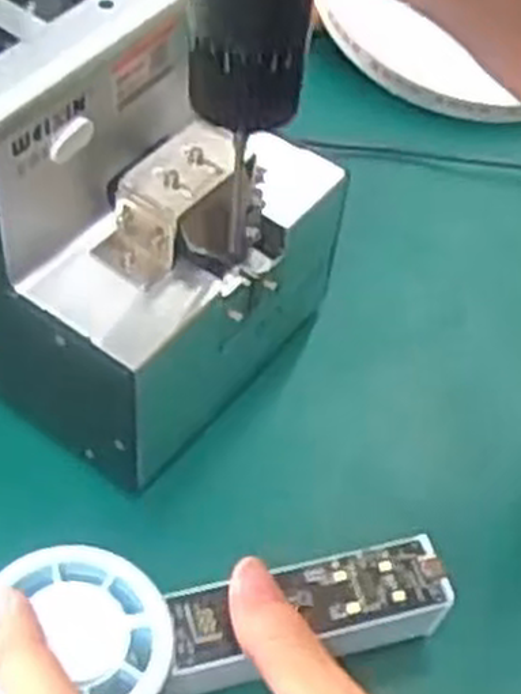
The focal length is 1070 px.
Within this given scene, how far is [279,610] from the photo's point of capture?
1.049 ft

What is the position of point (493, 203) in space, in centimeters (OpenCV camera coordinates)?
(11.0, -6.8, 51.2)

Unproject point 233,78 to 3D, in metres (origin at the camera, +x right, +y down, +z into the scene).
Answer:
(-0.008, -0.075, 0.301)

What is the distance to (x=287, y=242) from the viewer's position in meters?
0.386

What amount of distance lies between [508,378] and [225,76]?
20.3 centimetres

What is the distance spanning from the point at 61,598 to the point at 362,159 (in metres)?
0.282

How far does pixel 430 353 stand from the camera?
0.446 metres

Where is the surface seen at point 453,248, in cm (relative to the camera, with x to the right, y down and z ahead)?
(8.8, -4.5, 49.1)

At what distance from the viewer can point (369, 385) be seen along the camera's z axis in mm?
437

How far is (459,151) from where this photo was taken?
0.527 metres

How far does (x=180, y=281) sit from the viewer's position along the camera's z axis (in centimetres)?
36.2

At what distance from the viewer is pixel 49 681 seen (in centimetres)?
26.9

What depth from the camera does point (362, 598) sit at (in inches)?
13.50

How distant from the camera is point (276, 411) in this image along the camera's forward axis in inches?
17.12

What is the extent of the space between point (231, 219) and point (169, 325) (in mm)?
49
